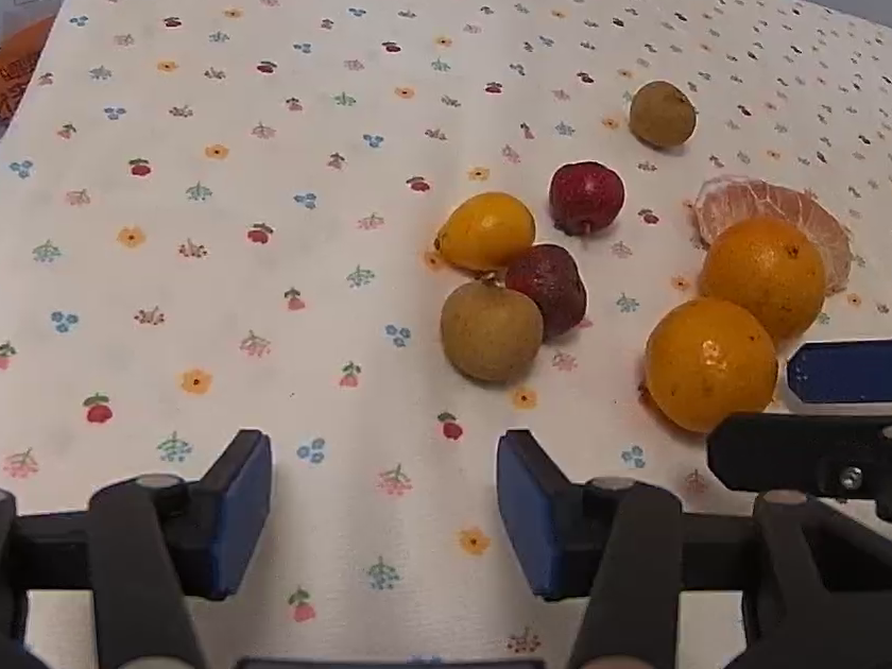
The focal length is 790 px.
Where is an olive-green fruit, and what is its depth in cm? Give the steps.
Location: (490, 329)
Edges: (441, 316), (537, 350)
Size in the image = √((537 - 441)² + (350 - 316)²) = 102 px
Actual size ≈ 2.7 cm
Distance from the camera = focal length × actual size / size in the image = 790 × 2.7 / 102 = 20.9 cm
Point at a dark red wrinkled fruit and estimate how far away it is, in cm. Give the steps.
Location: (584, 190)
Edges: (586, 161), (586, 234)
Size in the image = 234 - 161 = 73 px
Actual size ≈ 2.3 cm
Distance from the camera = focal length × actual size / size in the image = 790 × 2.3 / 73 = 24.9 cm
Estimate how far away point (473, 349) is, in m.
0.200
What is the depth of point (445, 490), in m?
0.185
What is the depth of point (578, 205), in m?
0.250
